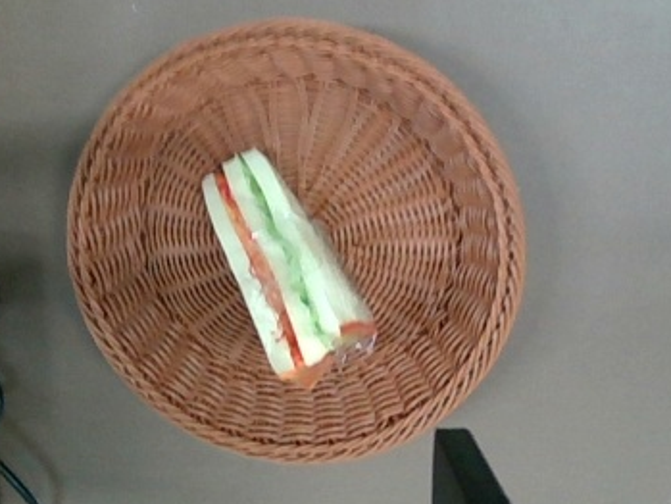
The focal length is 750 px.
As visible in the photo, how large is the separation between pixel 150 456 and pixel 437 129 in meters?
0.336

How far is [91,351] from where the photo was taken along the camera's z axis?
563 mm

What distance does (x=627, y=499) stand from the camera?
0.560 metres

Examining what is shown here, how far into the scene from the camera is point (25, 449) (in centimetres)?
59.5

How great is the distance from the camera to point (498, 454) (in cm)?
55.8

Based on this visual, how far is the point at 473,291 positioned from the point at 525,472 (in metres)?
0.158

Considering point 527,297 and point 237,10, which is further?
point 527,297

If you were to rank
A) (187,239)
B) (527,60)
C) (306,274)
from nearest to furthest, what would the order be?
(306,274) < (527,60) < (187,239)

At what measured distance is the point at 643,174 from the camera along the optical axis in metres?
0.486

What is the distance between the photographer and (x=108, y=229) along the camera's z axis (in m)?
0.495

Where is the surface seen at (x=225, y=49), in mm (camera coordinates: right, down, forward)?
(-67, -123, 442)

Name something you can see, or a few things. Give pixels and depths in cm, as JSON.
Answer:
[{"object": "sandwich", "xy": [285, 270], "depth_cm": 43.6}, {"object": "round reddish-brown basket", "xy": [429, 160], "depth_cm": 48.9}]

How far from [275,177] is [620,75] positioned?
0.227m

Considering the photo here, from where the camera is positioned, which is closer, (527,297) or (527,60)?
(527,60)

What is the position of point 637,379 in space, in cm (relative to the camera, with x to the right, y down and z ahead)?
(20.9, 8.8, 53.1)

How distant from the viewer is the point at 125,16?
0.483 m

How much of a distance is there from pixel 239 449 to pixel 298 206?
174 mm

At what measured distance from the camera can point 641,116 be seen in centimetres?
47.5
